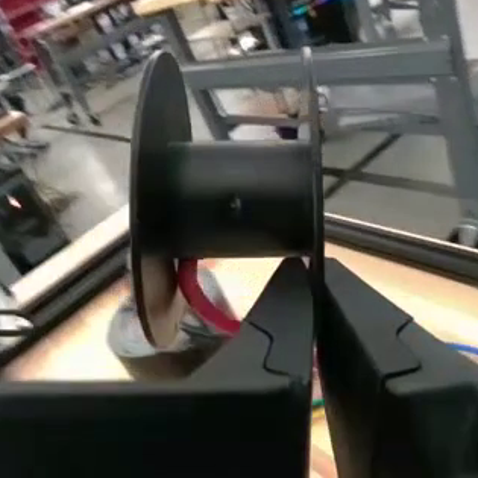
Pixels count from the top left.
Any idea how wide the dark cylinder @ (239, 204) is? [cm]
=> About 3.6 cm.
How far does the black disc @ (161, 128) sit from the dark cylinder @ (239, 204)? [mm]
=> Around 27 mm.
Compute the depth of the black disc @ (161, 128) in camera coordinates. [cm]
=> I'd say 12.2 cm.
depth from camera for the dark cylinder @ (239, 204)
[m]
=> The camera is 0.119 m from the dark cylinder @ (239, 204).
